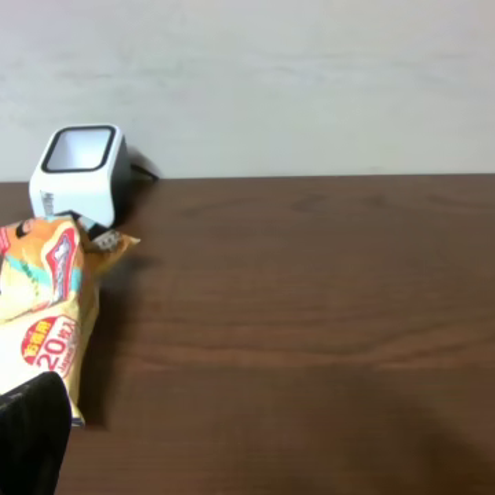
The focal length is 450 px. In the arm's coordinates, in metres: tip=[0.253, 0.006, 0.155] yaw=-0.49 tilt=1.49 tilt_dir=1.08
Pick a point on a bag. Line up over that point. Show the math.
Bag: pixel (25, 323)
Going straight down, the gripper lands: below the image
Gap right in the image ≈ -0.168 m
Gap up in the image ≈ 0.152 m
Image right, in the arm's axes = (cos(yaw), sin(yaw)) = (cos(-0.49), sin(-0.49)) = (0.882, -0.471)
Image up, in the arm's axes = (-sin(yaw), cos(yaw)) = (0.471, 0.882)
Move = gap right × image right + gap up × image up = -0.168 × (0.882, -0.471) + 0.152 × (0.471, 0.882) = (-0.077, 0.213) m
Target = tip + move = (0.253, 0.006) + (-0.077, 0.213) = (0.176, 0.219) m
Length of the move = √((-0.077)² + 0.213²) = 0.226 m
Lined up before moving (within 0.02 m)? 0.226 ≥ 0.02, so no
